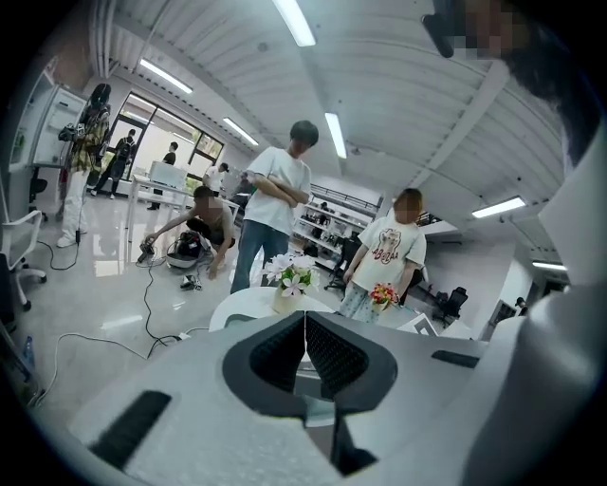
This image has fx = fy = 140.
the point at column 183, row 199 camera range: 1.64 metres.
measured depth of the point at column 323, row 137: 2.69 metres.
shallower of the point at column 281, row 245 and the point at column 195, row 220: The point at column 281, row 245.
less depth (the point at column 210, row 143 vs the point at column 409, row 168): The point at column 409, row 168.
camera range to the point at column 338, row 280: 2.63 metres.
